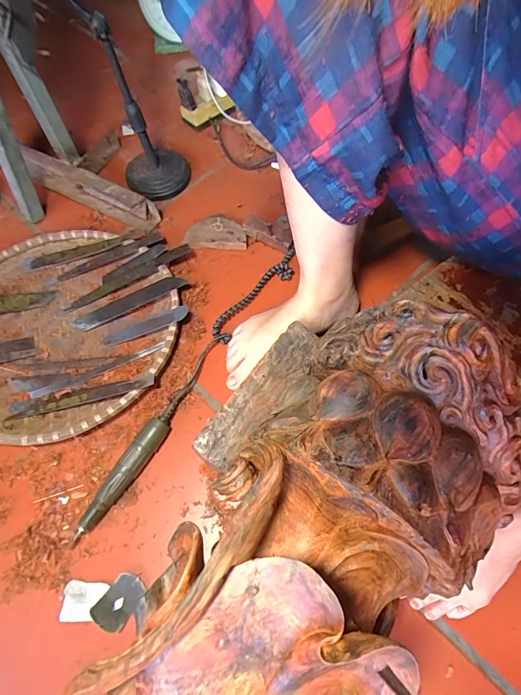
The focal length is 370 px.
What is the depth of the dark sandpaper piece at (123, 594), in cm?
39.8
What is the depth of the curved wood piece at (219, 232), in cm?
59.7
